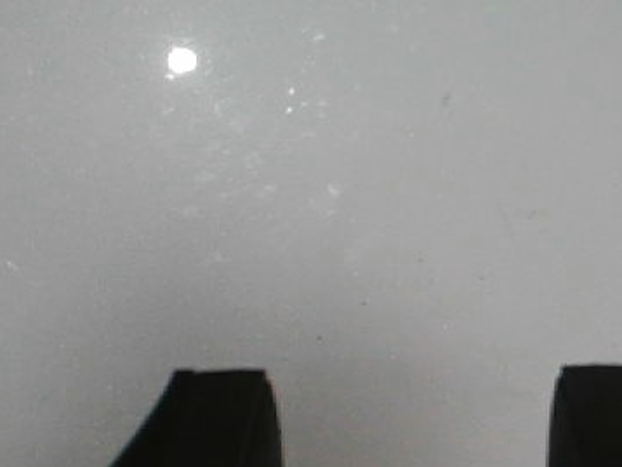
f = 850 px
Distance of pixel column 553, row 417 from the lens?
around 107 millimetres
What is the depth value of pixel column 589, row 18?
around 375 millimetres
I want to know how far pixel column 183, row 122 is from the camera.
around 361 millimetres
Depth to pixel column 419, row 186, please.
around 348 millimetres
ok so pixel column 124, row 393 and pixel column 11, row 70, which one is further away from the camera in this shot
pixel column 11, row 70
